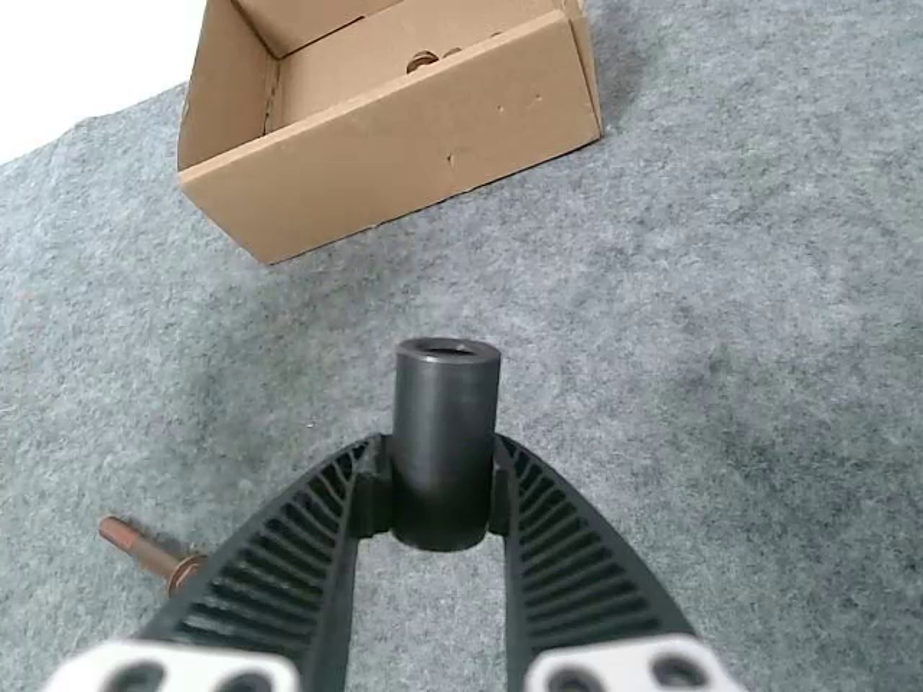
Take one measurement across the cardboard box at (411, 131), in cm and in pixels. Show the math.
Actual size ≈ 20.3 cm
Opposite edges: (180, 131), (599, 131)
Size in pixels = 599 − 180 = 419 px
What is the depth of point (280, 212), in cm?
31.3
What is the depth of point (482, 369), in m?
0.116
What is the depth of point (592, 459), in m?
0.234
